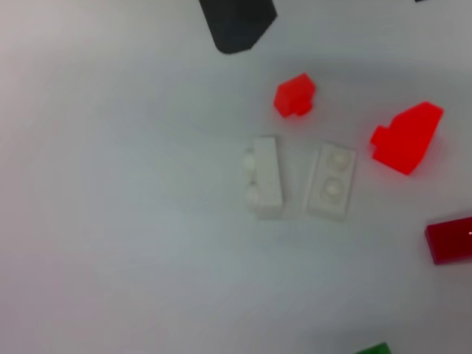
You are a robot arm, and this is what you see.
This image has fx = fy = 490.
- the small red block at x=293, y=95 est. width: 2.0 cm.
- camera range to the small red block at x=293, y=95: 21.7 cm.
